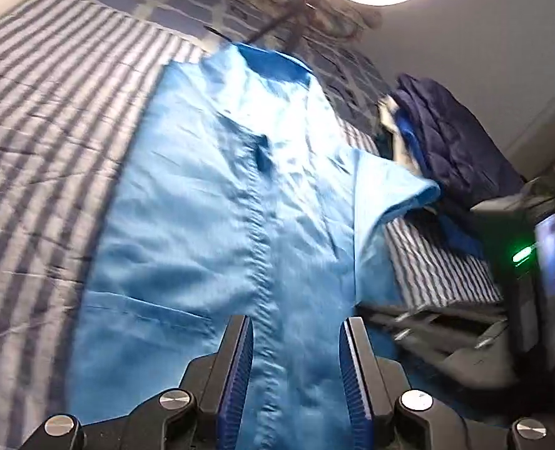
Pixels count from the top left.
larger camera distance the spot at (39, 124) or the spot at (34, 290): the spot at (39, 124)
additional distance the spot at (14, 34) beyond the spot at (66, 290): 12.5 cm
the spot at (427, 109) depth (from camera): 61.4 cm
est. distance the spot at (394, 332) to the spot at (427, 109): 48.3 cm
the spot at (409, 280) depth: 49.0 cm
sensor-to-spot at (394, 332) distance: 25.9 cm
